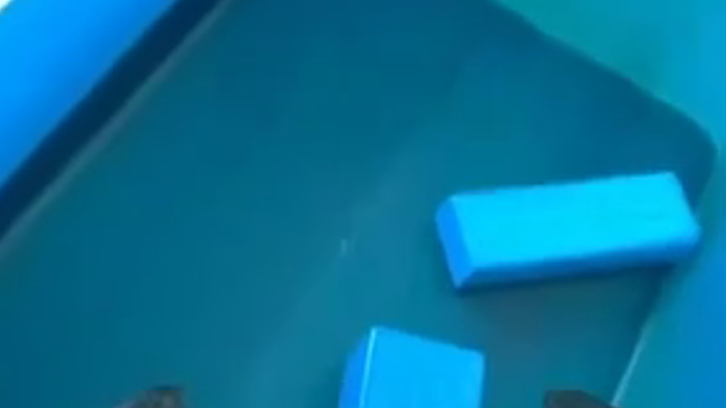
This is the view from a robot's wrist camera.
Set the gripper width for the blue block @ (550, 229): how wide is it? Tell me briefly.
Roughly 26 mm.
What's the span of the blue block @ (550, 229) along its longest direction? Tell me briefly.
Estimated 77 mm.
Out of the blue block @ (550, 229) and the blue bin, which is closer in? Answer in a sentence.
It looks like the blue block is nearer.
